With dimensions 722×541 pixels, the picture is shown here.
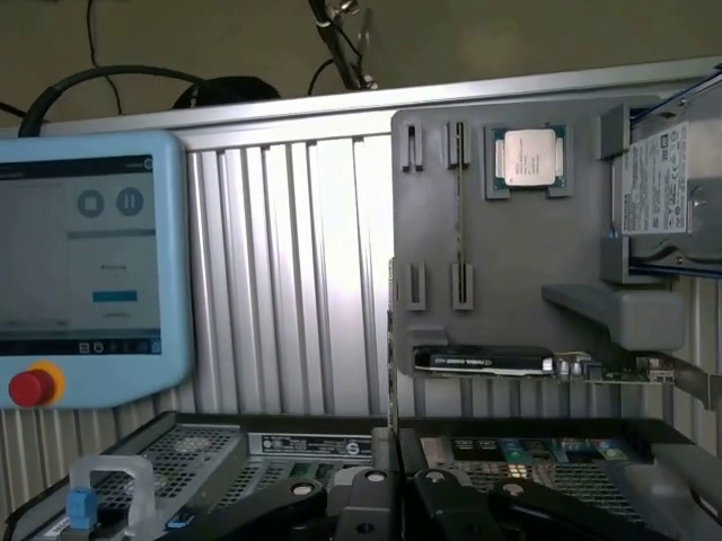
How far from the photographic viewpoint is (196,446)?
346 mm

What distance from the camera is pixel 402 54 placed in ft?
3.92

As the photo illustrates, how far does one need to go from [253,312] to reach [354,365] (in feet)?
0.33

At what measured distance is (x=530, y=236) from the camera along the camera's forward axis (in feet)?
1.15

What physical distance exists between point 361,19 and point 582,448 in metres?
1.21

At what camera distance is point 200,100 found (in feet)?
3.52

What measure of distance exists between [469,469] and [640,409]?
0.526ft

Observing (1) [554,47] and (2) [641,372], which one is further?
(1) [554,47]

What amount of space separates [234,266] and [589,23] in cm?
122.1

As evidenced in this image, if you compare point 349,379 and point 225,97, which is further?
point 225,97

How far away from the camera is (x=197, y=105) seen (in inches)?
41.95

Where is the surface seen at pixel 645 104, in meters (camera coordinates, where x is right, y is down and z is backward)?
(0.218, -0.131, -0.334)

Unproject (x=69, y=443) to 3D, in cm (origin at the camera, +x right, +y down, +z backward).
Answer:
(-27.5, 15.9, -41.5)

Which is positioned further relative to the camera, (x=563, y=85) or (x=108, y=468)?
(x=563, y=85)

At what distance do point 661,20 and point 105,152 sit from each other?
1358 millimetres

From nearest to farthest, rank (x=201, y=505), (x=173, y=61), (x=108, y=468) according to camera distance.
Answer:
(x=108, y=468) → (x=201, y=505) → (x=173, y=61)

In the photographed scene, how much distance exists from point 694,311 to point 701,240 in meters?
0.15

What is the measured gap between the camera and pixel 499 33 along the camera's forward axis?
1.17 meters

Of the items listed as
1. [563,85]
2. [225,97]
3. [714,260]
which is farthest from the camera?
[225,97]

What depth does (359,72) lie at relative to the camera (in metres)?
0.81

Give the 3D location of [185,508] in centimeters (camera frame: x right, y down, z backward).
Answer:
(-10.8, 14.4, -27.1)

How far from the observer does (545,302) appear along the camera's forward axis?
353mm

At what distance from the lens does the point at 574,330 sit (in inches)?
13.83
